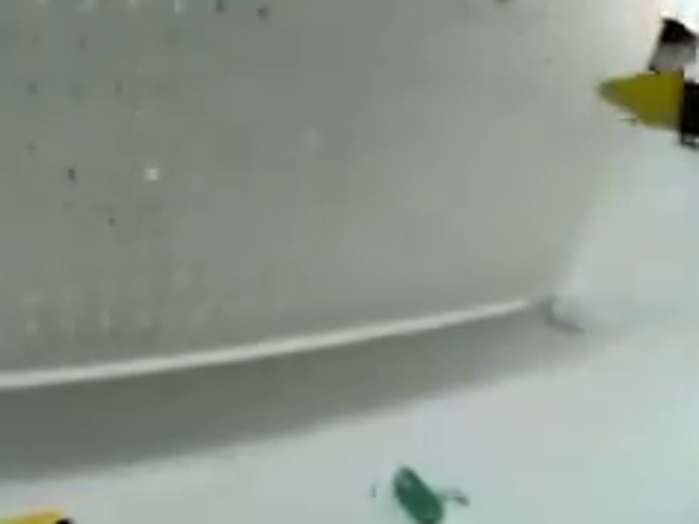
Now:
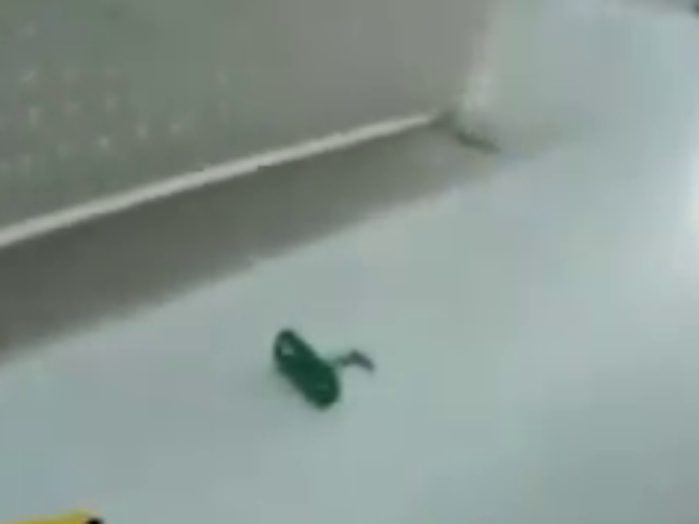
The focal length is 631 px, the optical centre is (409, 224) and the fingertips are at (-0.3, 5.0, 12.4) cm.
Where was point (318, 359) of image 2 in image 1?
[430, 493]
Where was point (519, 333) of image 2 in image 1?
[587, 489]
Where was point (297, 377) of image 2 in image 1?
[410, 506]
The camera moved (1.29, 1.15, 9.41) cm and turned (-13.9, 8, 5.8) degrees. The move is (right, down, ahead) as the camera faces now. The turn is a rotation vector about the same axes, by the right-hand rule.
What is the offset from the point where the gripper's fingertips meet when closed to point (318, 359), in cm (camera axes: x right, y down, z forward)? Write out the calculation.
Match in image 1: (430, 493)
Lens distortion: too large to triangulate
Estimated depth ~ 29.5 cm
Right of the camera ~ -4.4 cm
Down from the camera ~ 6.4 cm
Offset = (right, down, depth) - fingertips = (-4.4, 6.4, 29.5) - (-0.3, 5.0, 12.4) = (-4.1, 1.4, 17.1) cm
Between the fingers? no
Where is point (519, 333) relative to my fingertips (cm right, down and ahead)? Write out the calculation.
Match in image 1: (587, 489)
Lens distortion: too large to triangulate
Estimated depth ~ 37.3 cm
Right of the camera = (x - centre x) * depth / focal length = (519 - 409) * 37.3 / 631 = 6.5 cm
Down from the camera = (y - centre y) * depth / focal length = (333 - 224) * 37.3 / 631 = 6.4 cm
Offset = (right, down, depth) - fingertips = (6.5, 6.4, 37.3) - (-0.3, 5.0, 12.4) = (6.8, 1.4, 24.9) cm
Between the fingers? no
